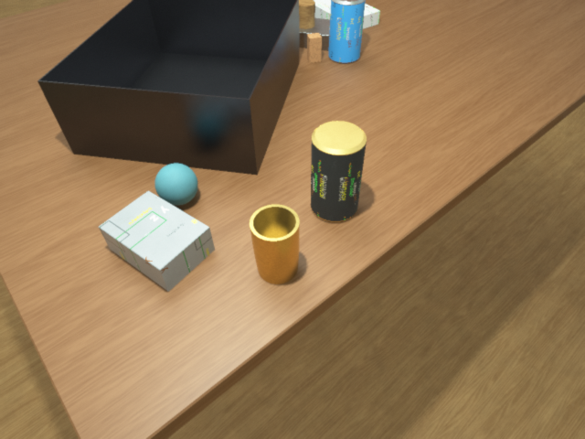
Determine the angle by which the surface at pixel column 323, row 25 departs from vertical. 90 degrees
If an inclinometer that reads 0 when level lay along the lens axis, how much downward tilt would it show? 47 degrees
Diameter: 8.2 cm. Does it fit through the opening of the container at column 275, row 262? no
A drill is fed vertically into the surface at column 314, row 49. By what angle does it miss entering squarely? 90 degrees
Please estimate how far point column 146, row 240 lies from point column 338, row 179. 24.1 cm
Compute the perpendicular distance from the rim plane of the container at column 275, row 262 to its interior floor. 7.8 cm
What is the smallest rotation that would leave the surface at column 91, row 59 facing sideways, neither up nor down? 0 degrees
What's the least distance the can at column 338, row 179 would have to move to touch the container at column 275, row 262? 6.9 cm
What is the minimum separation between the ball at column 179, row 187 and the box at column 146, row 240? 1.1 cm
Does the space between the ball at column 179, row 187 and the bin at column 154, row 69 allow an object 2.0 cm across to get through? yes
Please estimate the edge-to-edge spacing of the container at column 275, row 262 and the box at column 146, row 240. 6.0 cm
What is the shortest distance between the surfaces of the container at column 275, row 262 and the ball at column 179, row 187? 13.4 cm
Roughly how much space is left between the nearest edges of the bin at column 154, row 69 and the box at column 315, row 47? 2.0 cm
